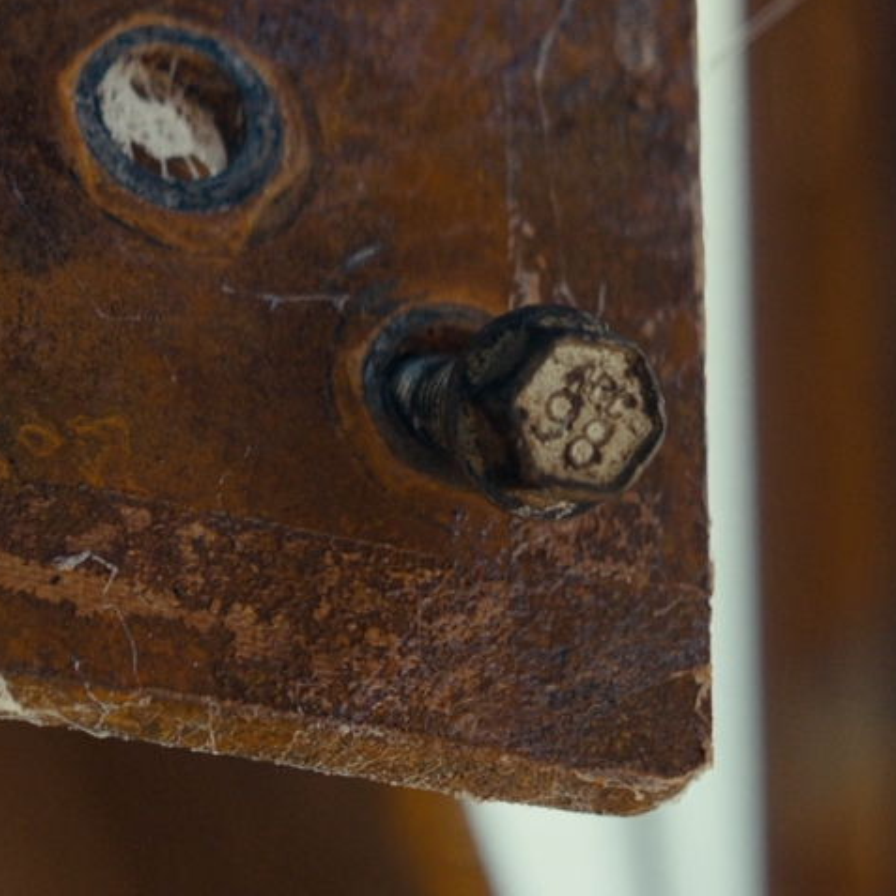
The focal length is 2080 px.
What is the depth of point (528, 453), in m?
0.241
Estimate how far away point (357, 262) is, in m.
0.279
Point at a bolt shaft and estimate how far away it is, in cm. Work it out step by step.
Location: (425, 399)
Opposite edges: (419, 357), (434, 449)
Span in pixels = √((434 − 419)² + (449 − 357)²) = 93 px
Actual span ≈ 1.2 cm
Depth = focal length × actual span ÷ span in pixels = 2080 × 1.2 ÷ 93 = 26.8 cm
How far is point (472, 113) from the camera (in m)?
0.291
